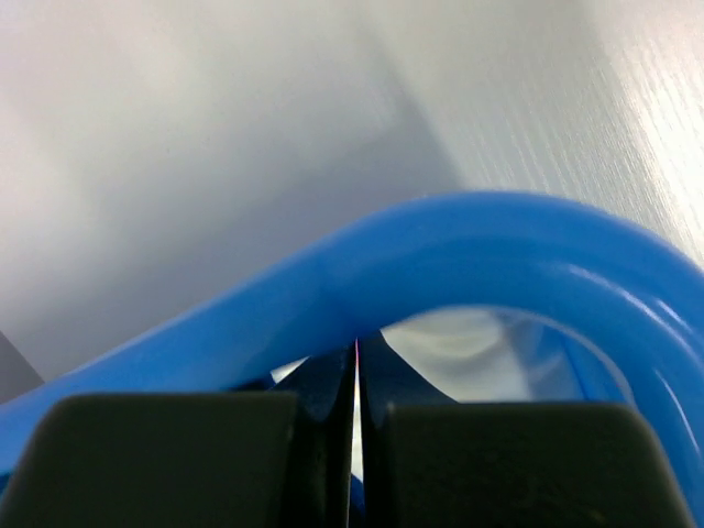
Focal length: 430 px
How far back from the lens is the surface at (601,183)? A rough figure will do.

17 centimetres

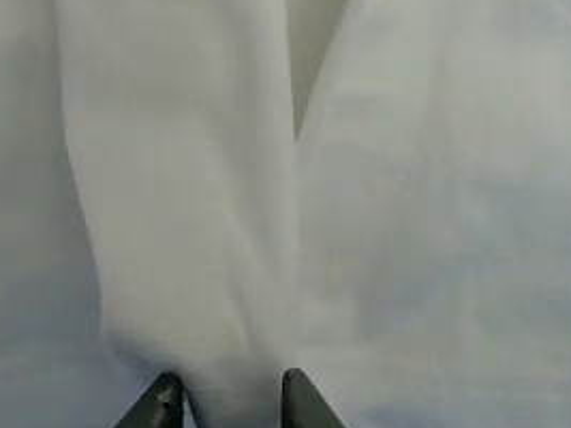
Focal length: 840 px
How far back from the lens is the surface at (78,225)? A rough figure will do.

18 centimetres

